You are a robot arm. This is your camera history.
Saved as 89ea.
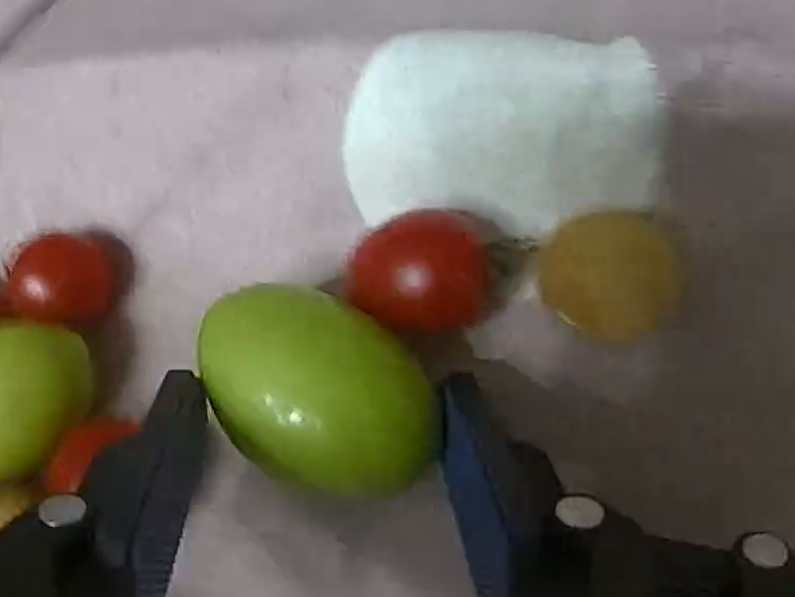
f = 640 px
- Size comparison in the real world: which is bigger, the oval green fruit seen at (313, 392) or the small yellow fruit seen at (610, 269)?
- the oval green fruit
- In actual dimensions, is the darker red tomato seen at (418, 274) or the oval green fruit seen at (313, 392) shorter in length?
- the darker red tomato
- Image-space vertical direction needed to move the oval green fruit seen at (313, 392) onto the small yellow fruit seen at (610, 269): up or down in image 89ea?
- up
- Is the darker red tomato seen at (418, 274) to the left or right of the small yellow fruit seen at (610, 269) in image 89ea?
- left
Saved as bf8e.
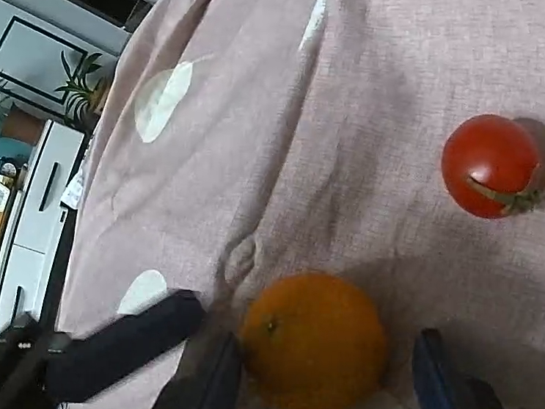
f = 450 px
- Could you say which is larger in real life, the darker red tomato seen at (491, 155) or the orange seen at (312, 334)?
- the orange
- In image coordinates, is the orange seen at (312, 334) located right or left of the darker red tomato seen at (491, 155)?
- left
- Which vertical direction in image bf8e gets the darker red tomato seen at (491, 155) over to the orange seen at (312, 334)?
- down
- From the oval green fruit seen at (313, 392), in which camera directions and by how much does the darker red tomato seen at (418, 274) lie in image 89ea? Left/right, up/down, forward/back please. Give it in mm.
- 19 mm right / 18 mm up / 16 mm forward
